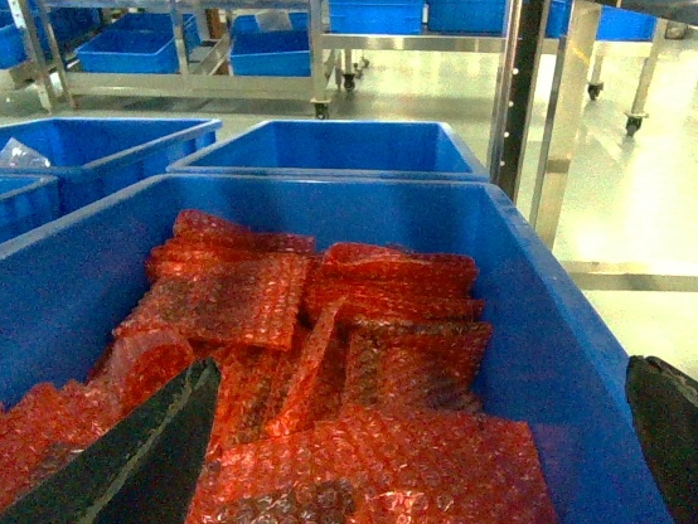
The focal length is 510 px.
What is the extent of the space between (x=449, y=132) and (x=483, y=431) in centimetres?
64.7

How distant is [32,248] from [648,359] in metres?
0.357

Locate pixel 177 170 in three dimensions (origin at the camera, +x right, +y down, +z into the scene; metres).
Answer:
(-0.180, -0.096, 0.540)

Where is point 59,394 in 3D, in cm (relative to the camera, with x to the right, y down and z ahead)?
(-15.4, 7.1, 27.6)

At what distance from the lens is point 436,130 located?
943 millimetres

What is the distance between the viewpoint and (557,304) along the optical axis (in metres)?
0.250

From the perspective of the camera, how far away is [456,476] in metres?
0.227

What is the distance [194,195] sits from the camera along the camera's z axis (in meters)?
0.524

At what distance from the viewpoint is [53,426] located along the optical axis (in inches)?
10.16

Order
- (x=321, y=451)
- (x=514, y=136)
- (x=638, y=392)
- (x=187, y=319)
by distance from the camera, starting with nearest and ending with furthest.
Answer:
(x=638, y=392), (x=321, y=451), (x=187, y=319), (x=514, y=136)

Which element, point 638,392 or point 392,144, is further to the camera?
point 392,144

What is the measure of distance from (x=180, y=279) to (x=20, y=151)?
0.531 meters

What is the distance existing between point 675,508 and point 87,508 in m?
0.092

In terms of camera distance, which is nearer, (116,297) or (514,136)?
(116,297)

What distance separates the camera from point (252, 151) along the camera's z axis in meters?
0.830

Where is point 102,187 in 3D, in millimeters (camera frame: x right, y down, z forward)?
(-282, -86, 595)

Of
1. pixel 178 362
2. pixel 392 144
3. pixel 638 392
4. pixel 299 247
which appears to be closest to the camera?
pixel 638 392

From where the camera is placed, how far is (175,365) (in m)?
0.324

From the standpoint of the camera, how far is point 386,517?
0.212 m

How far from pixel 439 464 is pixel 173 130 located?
0.897 metres

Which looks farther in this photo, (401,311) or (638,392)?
(401,311)

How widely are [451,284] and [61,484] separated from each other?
1.270ft

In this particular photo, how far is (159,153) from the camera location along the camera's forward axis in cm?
74.4
